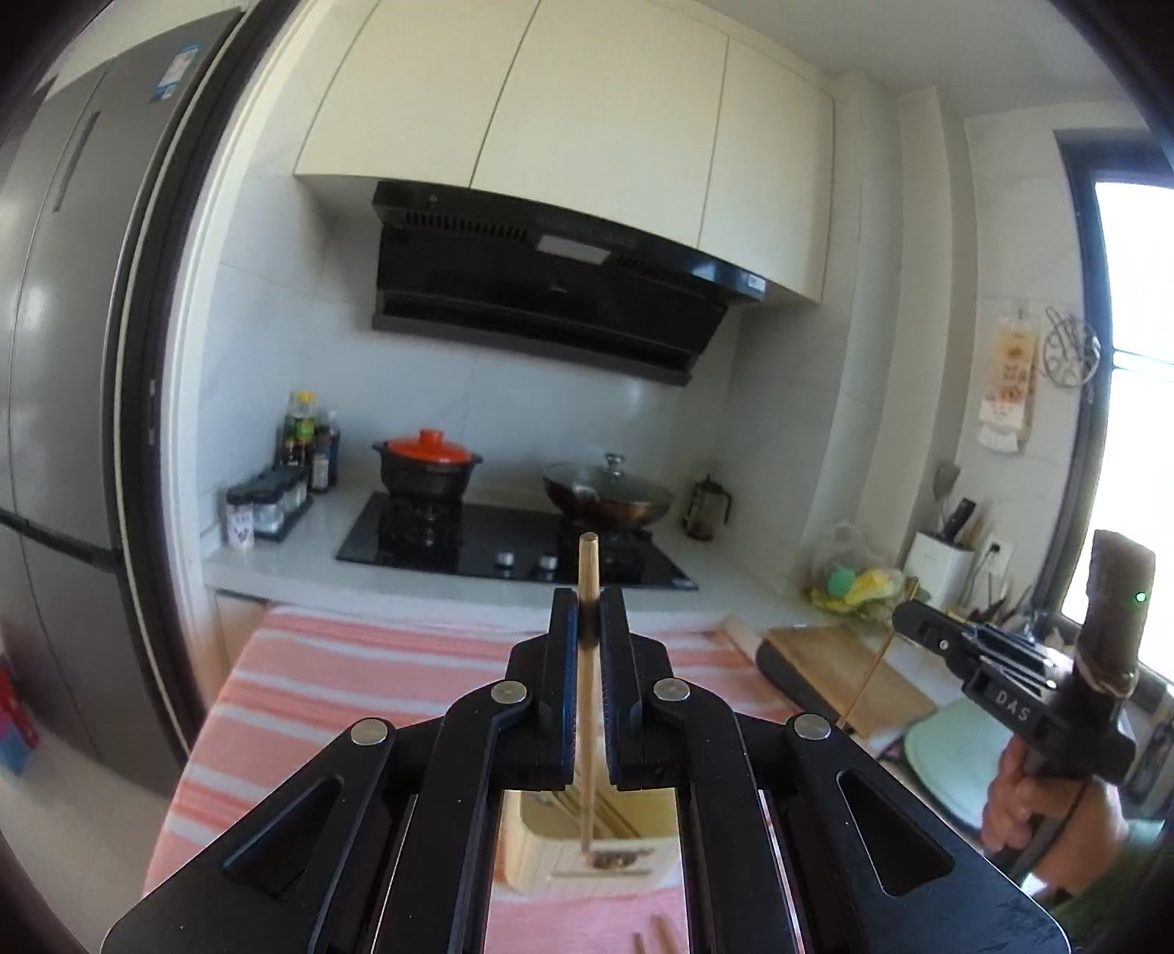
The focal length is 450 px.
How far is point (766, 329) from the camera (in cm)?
119.9
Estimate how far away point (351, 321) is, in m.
1.05
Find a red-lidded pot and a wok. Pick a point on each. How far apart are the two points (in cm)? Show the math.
Red-lidded pot: pixel (422, 465), depth: about 87.5 cm
Wok: pixel (601, 498), depth: about 93.3 cm
Difference in the image plane: about 36.8 cm
Depth difference = 93.3 - 87.5 = 5.8 cm
Distance = sqrt(difference in the image plane^2 + depth difference^2) = sqrt(36.8^2 + 5.8^2) = 37.3 cm
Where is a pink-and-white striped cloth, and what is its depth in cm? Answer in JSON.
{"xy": [307, 674], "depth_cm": 50.2}
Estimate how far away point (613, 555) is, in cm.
102.0
